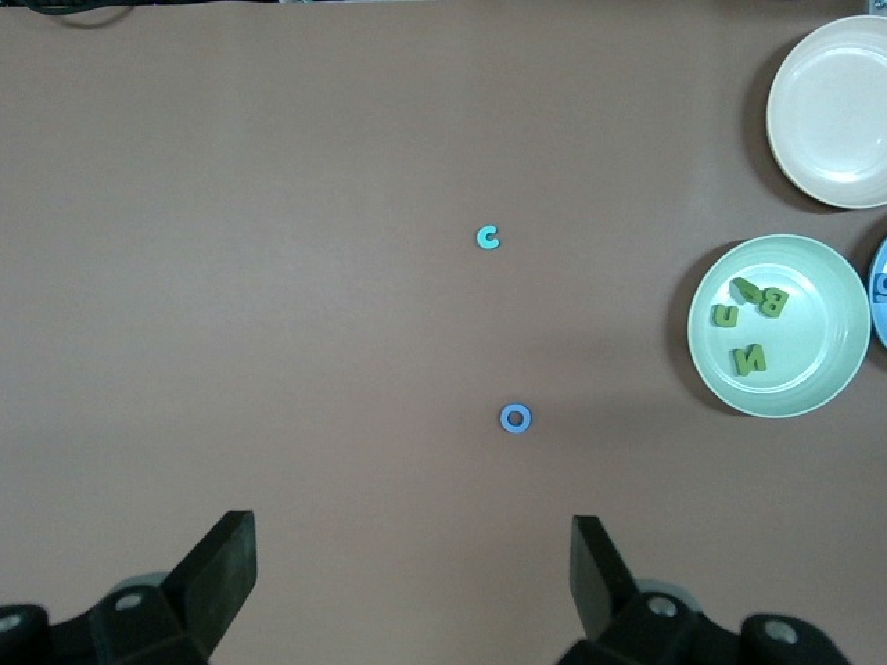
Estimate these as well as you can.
### The pale mint-green plate at (814, 345) width? Measure in millimeters. No need to be exact.
About 197 mm across.

